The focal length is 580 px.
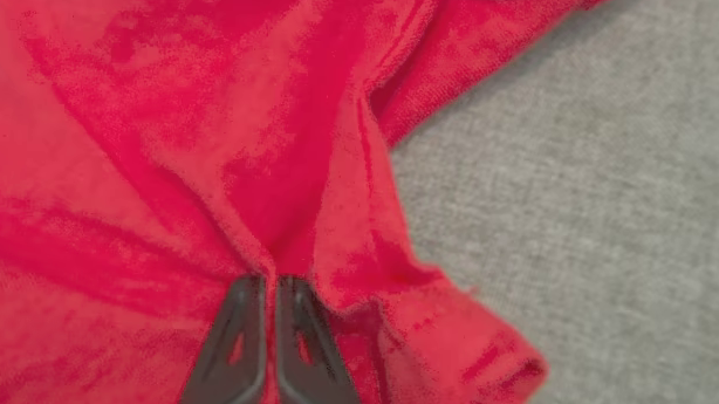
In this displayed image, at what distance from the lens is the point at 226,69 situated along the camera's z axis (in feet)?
0.384

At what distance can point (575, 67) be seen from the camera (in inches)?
4.49

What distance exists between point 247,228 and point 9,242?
4.8 cm

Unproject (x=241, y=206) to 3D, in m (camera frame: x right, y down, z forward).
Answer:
(-0.021, 0.001, 0.101)

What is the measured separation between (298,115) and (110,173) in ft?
0.125

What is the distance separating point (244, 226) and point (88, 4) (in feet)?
0.215

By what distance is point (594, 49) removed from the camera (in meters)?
0.116

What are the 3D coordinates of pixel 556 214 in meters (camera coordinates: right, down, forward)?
(0.031, 0.002, 0.100)

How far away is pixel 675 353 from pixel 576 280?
1.7 cm

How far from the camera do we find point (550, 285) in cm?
9.4

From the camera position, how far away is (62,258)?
0.099 metres

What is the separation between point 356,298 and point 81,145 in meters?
0.064

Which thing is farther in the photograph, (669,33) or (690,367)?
(669,33)

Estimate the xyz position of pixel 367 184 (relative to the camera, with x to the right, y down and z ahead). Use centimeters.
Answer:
(0.1, -0.3, 9.9)

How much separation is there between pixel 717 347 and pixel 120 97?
0.372ft

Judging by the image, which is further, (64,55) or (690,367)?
(64,55)

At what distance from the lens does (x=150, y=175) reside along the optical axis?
105 millimetres

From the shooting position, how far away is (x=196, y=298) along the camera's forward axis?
0.099 metres

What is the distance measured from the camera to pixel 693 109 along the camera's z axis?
0.364 ft

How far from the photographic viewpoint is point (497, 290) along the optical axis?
9.3 cm
